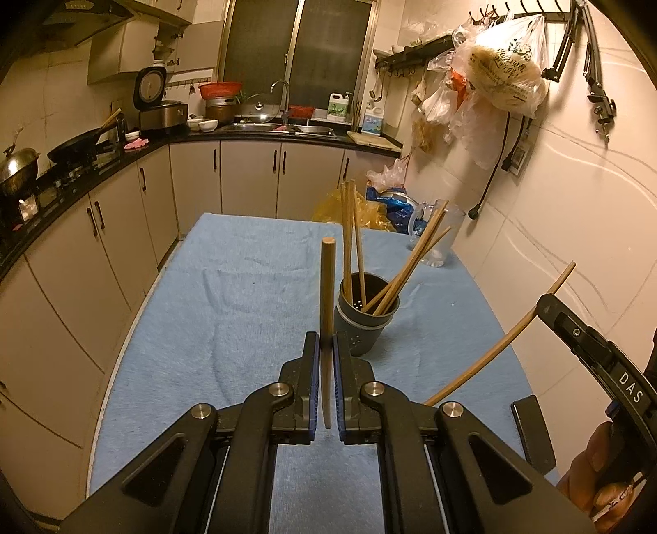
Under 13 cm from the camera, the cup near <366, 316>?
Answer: No
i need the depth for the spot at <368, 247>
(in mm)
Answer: Somewhere near 601 mm.
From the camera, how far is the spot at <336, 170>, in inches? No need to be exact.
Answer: It's about 56 in away.
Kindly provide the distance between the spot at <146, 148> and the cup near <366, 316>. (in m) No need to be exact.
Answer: It comes to 1.39 m.
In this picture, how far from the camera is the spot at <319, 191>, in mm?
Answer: I'd estimate 1510 mm.
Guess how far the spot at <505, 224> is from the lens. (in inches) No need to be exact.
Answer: 23 in, roughly.
